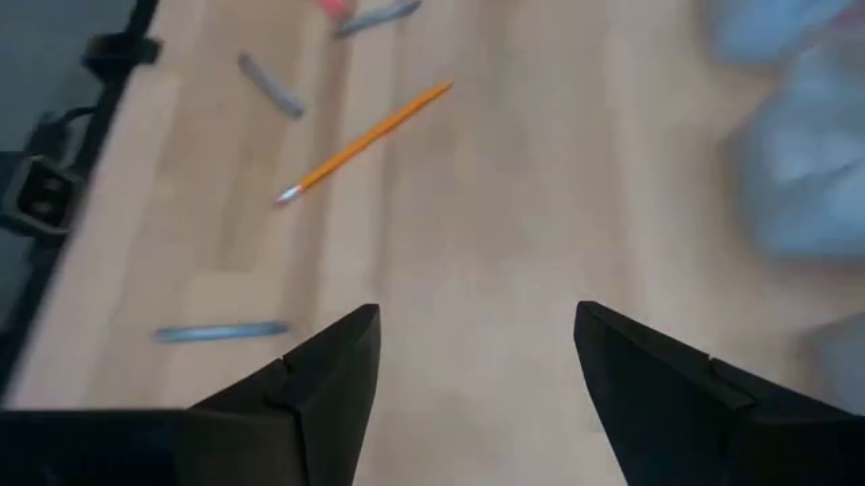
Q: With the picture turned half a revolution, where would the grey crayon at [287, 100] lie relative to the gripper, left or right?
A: right
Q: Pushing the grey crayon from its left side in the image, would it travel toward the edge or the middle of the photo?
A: the middle
